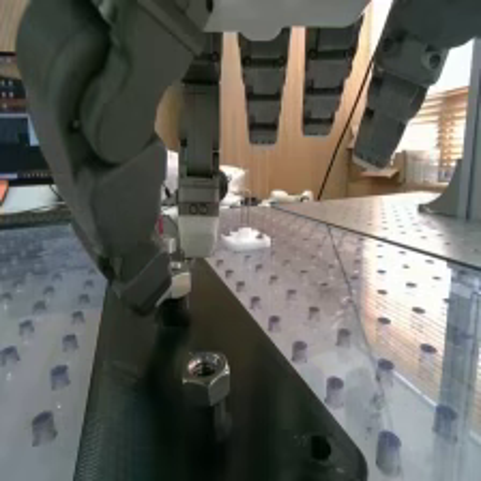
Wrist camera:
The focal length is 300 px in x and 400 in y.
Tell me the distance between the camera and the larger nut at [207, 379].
approx. 7.7 centimetres
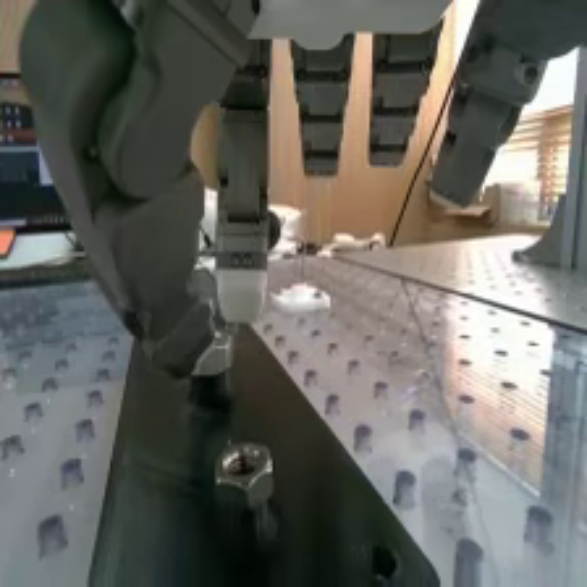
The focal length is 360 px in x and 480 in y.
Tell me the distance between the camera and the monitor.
approx. 95.0 centimetres
